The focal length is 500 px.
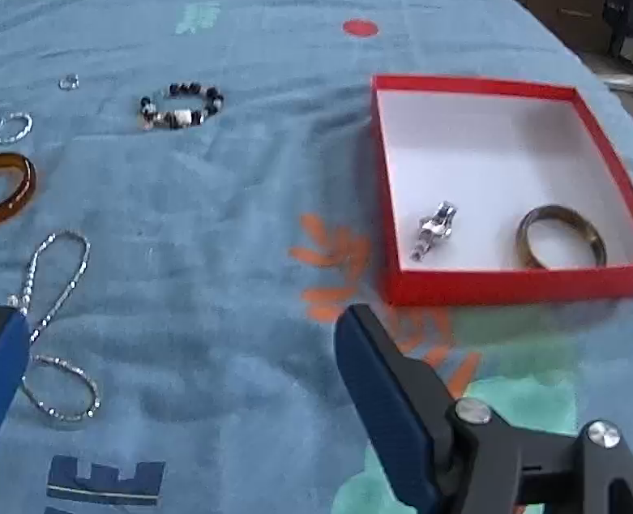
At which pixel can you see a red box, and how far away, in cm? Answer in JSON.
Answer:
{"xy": [504, 273], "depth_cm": 28.9}

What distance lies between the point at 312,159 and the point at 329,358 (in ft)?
0.557

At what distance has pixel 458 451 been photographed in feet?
0.259

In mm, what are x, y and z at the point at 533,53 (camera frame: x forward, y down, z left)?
(546, -232, -286)

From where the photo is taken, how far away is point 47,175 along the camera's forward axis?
1.151 feet

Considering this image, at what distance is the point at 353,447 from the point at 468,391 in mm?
72

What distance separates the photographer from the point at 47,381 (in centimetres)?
25.1

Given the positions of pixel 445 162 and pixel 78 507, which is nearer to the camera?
pixel 78 507

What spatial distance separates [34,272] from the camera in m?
0.295

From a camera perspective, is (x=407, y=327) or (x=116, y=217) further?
(x=116, y=217)

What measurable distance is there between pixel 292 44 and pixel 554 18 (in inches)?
60.93

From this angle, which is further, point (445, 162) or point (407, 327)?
point (445, 162)

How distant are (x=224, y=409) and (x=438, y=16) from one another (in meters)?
0.559

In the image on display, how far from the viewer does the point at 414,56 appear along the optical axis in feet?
1.665

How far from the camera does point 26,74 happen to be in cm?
44.7

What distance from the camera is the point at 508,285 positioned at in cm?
29.5

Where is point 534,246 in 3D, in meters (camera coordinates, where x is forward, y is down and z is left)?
(0.343, -0.002, -0.162)

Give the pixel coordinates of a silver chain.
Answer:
[52,281]

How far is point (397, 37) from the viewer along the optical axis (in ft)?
1.774
